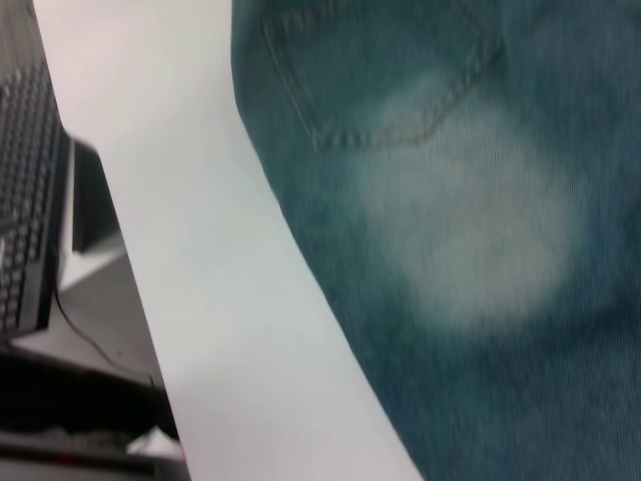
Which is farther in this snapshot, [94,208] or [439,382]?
[94,208]

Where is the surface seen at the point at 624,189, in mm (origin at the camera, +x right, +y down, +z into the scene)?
(131, -23, 269)

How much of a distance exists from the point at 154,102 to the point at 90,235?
0.972ft

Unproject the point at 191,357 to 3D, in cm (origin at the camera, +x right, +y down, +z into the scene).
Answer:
(-7.6, 6.4, 34.1)

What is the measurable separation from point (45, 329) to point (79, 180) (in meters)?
0.180

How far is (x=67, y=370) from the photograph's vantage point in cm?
88.4

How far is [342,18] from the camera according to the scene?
391 mm

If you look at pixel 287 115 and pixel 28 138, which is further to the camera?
pixel 28 138

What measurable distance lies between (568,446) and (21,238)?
0.660m

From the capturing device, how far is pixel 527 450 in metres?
0.247

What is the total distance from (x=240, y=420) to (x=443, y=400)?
4.18 inches

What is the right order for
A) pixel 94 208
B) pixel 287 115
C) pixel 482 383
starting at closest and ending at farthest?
pixel 482 383 < pixel 287 115 < pixel 94 208

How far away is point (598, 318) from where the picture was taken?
254 millimetres

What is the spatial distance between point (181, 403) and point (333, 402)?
9.1 centimetres

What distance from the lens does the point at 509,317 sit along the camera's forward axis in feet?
0.885

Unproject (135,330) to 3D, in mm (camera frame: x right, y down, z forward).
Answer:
(-246, 113, 785)

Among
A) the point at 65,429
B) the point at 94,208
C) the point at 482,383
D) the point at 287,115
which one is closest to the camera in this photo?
the point at 482,383

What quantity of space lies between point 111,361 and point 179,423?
54.1 centimetres

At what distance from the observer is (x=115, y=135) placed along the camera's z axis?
456 millimetres

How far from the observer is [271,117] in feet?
1.260

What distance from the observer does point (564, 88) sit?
11.82 inches

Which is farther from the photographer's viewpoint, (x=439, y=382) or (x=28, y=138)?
(x=28, y=138)

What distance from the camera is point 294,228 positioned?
13.46 inches
